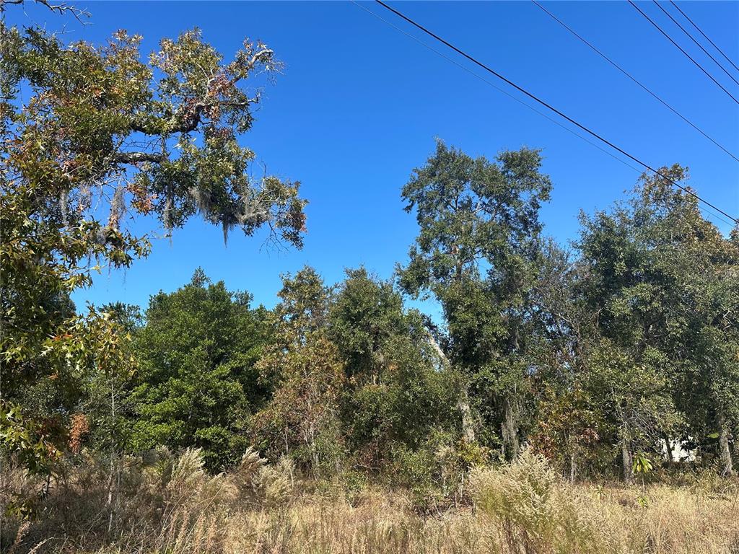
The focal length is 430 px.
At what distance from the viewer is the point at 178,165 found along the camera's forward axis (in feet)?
23.0

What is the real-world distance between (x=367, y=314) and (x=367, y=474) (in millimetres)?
6791

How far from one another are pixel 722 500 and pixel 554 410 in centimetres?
509

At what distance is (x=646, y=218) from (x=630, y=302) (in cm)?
346

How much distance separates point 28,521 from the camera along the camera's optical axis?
3.89m

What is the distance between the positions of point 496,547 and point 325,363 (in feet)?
47.4

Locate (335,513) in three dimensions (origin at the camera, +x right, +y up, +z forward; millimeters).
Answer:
(-425, -2932, 5320)

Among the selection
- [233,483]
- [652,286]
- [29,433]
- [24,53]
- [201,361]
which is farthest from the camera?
[201,361]

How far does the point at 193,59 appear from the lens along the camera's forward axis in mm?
7512

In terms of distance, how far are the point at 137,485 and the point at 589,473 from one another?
39.5ft

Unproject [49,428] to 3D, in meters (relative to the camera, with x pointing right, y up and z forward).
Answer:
(-2.67, -1.27, 3.58)

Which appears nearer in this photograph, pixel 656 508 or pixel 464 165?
pixel 656 508

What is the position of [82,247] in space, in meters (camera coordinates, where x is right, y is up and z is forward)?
(-2.65, 0.28, 3.96)

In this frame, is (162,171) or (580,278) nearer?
(162,171)

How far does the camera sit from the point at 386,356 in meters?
17.8

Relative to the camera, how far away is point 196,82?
24.4 ft

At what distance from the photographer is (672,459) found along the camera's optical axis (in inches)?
822

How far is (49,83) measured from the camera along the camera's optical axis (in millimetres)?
6410

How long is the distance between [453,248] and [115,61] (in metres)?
13.7

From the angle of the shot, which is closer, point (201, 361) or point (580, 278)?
point (580, 278)

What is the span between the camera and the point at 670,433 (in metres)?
14.0

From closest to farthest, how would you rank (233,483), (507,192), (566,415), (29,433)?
(29,433) < (233,483) < (566,415) < (507,192)

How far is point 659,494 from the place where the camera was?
9695 millimetres
